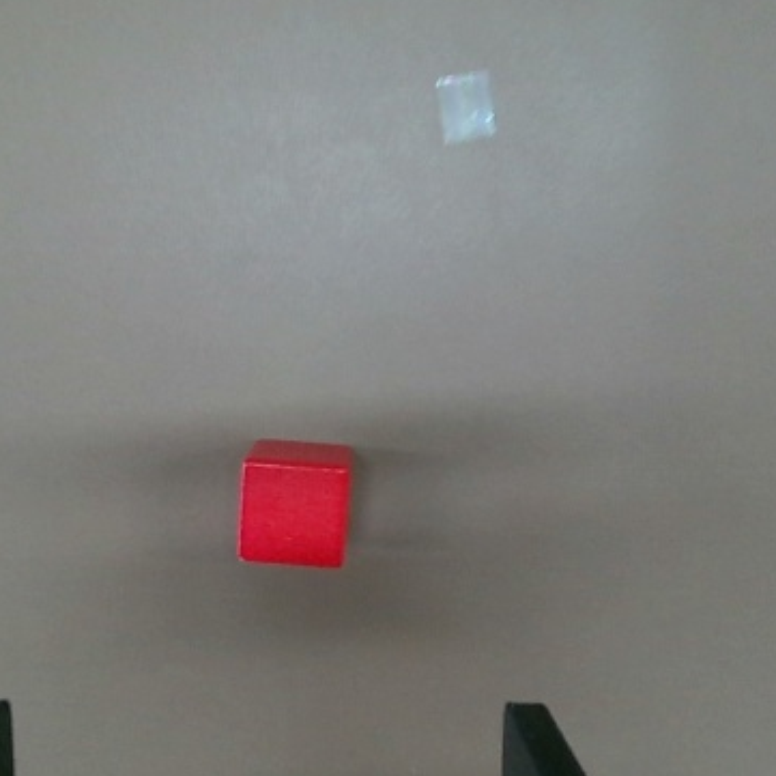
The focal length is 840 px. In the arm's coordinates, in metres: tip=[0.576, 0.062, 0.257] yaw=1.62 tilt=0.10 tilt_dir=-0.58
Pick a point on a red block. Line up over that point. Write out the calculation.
Red block: at (293, 499)
Spot straight below the gripper: (318, 464)
Error right in the image ≈ -0.011 m
Error up in the image ≈ -0.014 m
Image right, in the arm's axes = (cos(yaw), sin(yaw)) = (cos(1.62), sin(1.62)) = (-0.049, 0.999)
Image up, in the arm's axes = (-sin(yaw), cos(yaw)) = (-0.999, -0.049)
Move = error right · image right + error up · image up = -0.011 · (-0.049, 0.999) + (-0.014) · (-0.999, -0.049) = (0.015, -0.010) m
Goal = tip + move = (0.576, 0.062) + (0.015, -0.010) = (0.591, 0.052) m
Distance to move = √(0.015² + (-0.010)²) = 0.018 m
Lined up already (within 0.02 m)? 0.018 < 0.02, so yes
